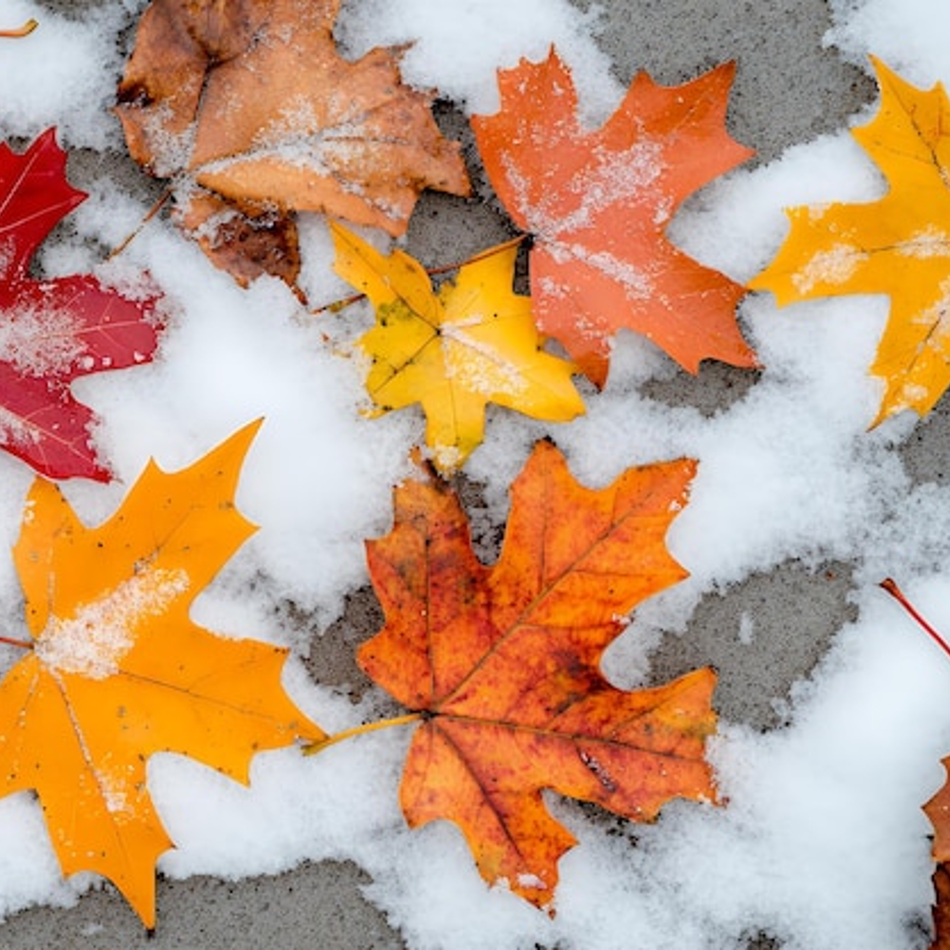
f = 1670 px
camera-to-fallen leaf at [128, 670] distance ... 39 cm
